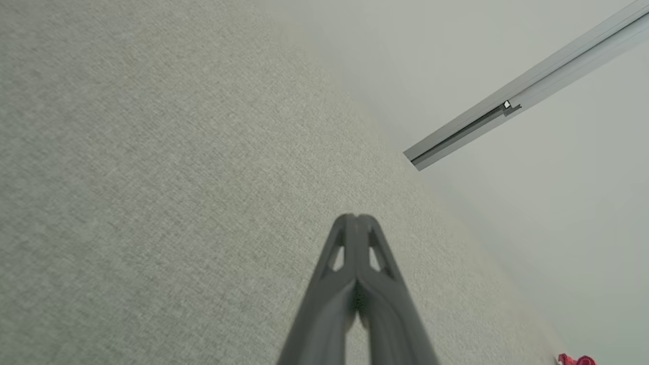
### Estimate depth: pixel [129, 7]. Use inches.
approximately 10 inches

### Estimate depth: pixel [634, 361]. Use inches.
approximately 36 inches

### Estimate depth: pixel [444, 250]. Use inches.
approximately 15 inches

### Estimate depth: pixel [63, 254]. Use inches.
approximately 6 inches

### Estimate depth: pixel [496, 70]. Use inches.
approximately 26 inches

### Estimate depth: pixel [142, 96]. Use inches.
approximately 9 inches

